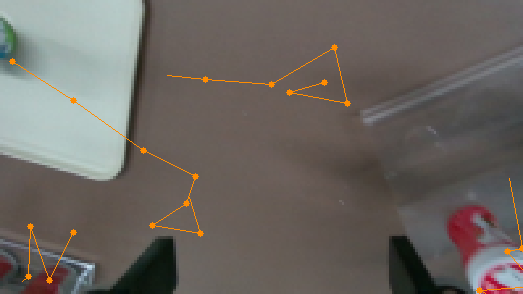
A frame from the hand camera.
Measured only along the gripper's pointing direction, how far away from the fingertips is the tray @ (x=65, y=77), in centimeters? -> 30.2cm
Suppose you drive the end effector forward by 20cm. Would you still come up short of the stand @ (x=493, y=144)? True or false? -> true
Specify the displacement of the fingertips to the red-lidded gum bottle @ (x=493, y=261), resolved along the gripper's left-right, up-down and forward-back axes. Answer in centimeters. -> right by 16.6cm, down by 8.9cm, forward by 14.1cm
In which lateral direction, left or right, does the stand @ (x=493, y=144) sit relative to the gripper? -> right
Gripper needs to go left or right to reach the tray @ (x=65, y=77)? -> left
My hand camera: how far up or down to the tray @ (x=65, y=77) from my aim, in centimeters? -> up by 6.2cm
